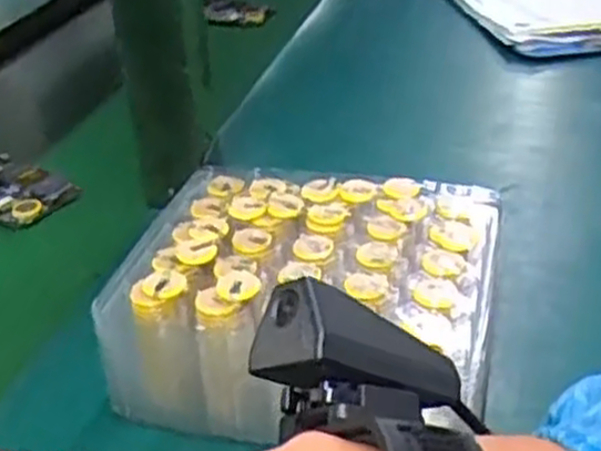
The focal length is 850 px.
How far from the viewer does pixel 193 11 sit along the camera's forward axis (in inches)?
19.01

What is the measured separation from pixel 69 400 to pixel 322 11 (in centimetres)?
54.1

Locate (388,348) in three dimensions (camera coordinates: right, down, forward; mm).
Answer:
(28, 39, 272)

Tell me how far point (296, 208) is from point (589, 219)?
222mm

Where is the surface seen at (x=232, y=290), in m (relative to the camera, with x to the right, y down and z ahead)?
(-0.030, 0.029, 0.379)

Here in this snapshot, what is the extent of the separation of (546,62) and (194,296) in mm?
511

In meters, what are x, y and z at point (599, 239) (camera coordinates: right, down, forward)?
(0.188, 0.009, 0.538)

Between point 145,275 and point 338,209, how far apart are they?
10.2cm

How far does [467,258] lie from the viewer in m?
0.395

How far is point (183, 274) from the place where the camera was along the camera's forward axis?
390 mm

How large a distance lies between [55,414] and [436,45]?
539 millimetres

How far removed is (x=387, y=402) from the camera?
0.256m

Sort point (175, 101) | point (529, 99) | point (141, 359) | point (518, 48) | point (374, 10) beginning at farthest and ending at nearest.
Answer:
point (374, 10) → point (518, 48) → point (529, 99) → point (175, 101) → point (141, 359)

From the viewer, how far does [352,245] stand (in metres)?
0.412

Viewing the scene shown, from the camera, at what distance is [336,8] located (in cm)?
85.8

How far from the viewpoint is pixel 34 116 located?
912mm

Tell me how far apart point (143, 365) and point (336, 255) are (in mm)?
102

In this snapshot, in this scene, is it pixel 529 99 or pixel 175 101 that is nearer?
pixel 175 101

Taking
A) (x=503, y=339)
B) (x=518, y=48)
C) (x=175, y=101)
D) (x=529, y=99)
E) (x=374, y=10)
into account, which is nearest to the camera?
(x=503, y=339)

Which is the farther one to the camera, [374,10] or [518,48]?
[374,10]

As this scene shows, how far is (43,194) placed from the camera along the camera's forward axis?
0.619m

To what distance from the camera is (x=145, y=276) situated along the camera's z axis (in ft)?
1.306
